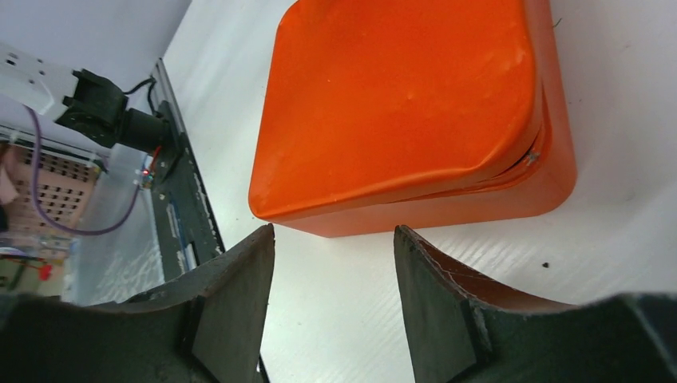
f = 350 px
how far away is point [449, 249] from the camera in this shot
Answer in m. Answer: 0.198
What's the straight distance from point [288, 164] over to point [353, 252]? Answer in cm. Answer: 7.9
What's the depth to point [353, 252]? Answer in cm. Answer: 24.6
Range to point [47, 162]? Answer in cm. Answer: 80.3
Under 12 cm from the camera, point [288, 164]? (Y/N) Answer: N
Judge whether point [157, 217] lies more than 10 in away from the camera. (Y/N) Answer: Y
